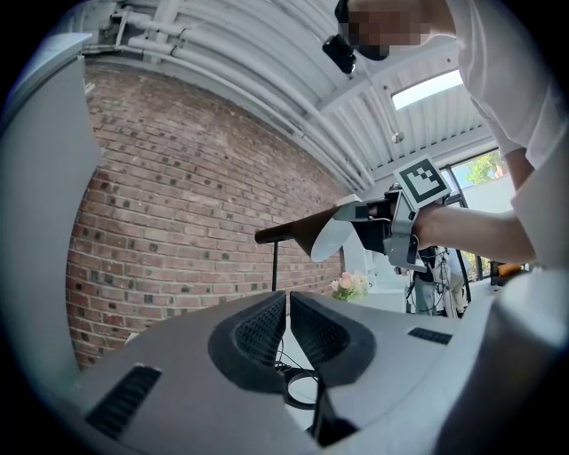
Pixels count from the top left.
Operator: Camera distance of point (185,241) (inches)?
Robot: 22.4 in
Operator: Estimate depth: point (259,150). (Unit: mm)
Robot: 1062 mm
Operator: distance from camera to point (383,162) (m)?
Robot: 2.210 m
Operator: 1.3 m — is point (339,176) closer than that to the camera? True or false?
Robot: false
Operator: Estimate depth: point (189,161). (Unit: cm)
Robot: 64.8 cm
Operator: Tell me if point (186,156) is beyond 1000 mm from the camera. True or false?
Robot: false
